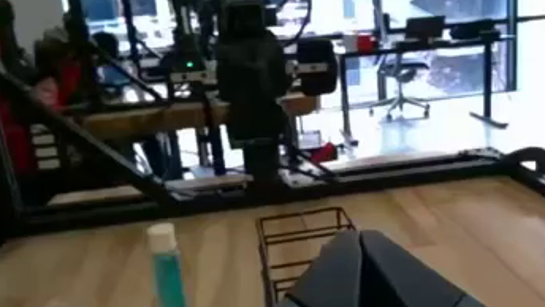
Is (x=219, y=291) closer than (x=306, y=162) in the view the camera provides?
Yes

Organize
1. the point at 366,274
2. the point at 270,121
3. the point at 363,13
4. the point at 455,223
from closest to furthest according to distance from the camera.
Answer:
the point at 366,274
the point at 455,223
the point at 270,121
the point at 363,13

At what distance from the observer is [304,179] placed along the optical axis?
0.76 metres

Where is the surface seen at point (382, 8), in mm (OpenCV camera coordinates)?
(961, -1255, 4435)

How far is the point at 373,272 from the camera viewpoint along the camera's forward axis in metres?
0.09

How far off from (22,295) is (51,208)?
241 mm

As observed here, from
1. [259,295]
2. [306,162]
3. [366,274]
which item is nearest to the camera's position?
[366,274]

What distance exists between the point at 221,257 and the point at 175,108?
3.909 feet

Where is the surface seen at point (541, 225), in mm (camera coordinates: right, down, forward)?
(313, 84, 571)

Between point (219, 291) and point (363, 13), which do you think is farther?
point (363, 13)

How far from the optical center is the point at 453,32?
13.535 feet

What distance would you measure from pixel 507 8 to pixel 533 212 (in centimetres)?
445.1

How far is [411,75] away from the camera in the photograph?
4310 mm

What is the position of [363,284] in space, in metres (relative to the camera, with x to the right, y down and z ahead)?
(0.016, 0.023, 0.089)

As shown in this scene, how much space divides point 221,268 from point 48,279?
0.19m

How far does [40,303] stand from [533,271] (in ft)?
1.62

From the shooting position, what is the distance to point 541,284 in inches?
17.79

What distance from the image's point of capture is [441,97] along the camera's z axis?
4.40 m

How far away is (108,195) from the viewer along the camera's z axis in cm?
81.8

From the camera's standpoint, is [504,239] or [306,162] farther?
[306,162]

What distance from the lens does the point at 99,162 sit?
2.362ft

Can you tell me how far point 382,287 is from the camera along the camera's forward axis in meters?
0.08
